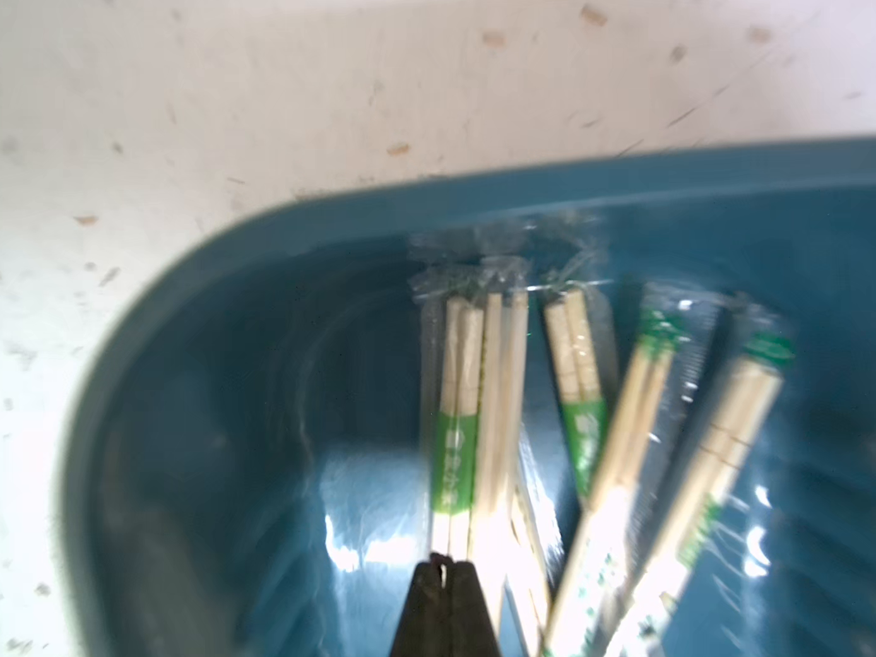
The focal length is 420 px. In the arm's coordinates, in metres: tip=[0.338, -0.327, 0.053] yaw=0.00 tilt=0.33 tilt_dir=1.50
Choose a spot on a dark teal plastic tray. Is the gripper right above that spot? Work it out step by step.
Dark teal plastic tray: pixel (201, 644)
Where the gripper would land: (443, 529)
Offset right in the image ≈ -0.050 m
Offset up in the image ≈ -0.005 m
Image right, in the arm's axes = (cos(yaw), sin(yaw)) = (cos(0.00), sin(0.00)) = (1.000, 0.000)
Image up, in the arm's axes = (-sin(yaw), cos(yaw)) = (0.000, 1.000)
Move = offset right * image right + offset up * image up = -0.050 * (1.000, 0.000) + (-0.005) * (0.000, 1.000) = (-0.050, -0.005) m
New position = tip + move = (0.338, -0.327) + (-0.050, -0.005) = (0.288, -0.332) m
Distance to move = sqrt((-0.050)^2 + (-0.005)^2) = 0.050 m
Lined up (within 0.02 m)? 0.050 >= 0.02, so no
